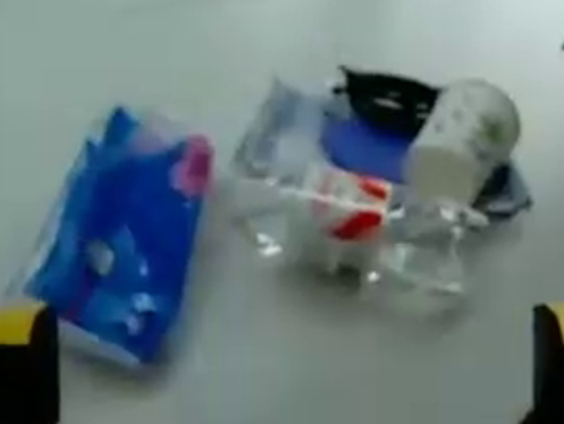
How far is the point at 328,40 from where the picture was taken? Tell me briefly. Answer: Roughly 19.0 inches.
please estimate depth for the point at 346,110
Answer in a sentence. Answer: It's about 14.6 inches away.
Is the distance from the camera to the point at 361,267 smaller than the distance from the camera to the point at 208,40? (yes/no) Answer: yes
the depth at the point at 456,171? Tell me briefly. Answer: 10.7 inches from the camera.
